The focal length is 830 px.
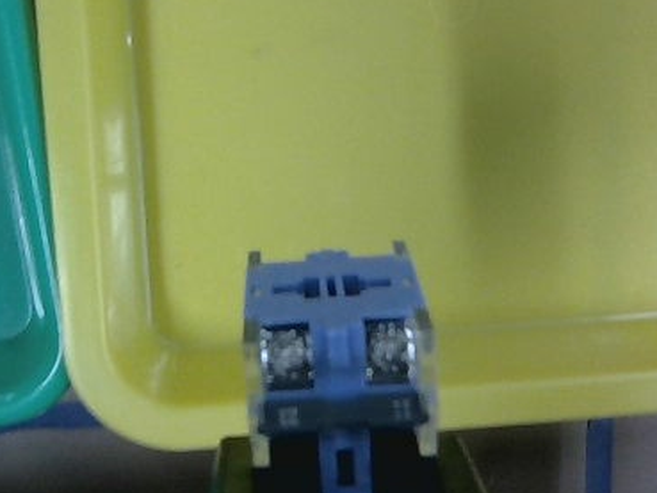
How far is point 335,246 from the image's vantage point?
11.35 inches

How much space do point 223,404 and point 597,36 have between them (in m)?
0.176

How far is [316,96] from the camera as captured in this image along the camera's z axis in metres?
0.277

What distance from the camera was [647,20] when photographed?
286 mm

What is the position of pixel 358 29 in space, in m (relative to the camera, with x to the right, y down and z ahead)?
(0.010, -0.073, 0.274)

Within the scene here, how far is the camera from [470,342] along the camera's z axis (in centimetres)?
29.4

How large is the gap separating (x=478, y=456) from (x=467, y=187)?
101 millimetres

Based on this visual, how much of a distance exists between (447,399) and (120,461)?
118 mm

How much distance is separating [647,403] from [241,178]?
0.154 meters

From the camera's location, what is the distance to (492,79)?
0.283m

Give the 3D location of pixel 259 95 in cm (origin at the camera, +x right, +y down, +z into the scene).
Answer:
(-2.3, -5.1, 27.4)

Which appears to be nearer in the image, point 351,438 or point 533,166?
point 351,438

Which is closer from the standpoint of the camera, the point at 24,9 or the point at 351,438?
the point at 351,438

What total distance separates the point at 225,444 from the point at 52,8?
0.472 feet

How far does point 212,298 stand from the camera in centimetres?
28.7

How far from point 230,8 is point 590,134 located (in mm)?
131

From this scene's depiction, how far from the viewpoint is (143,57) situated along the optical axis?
10.48 inches

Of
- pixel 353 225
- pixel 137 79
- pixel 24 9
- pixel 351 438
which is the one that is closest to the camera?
pixel 351 438

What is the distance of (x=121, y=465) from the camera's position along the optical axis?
11.69 inches

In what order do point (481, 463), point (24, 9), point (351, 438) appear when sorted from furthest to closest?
point (481, 463) > point (24, 9) > point (351, 438)

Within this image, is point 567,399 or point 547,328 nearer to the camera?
point 567,399

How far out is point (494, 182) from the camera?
29.1 centimetres

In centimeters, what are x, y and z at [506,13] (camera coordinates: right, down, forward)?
(6.0, -7.9, 27.9)
